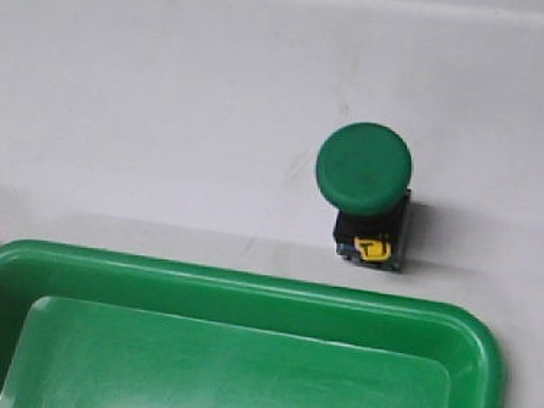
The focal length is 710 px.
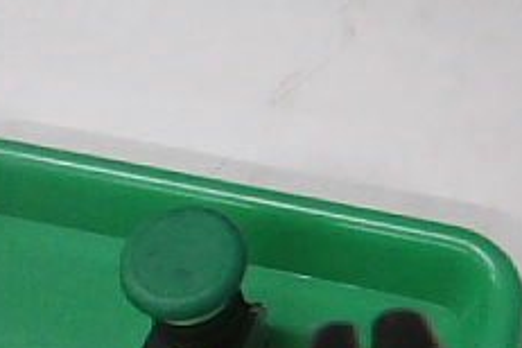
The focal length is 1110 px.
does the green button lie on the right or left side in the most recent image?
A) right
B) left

B)

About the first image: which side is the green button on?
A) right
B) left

A)

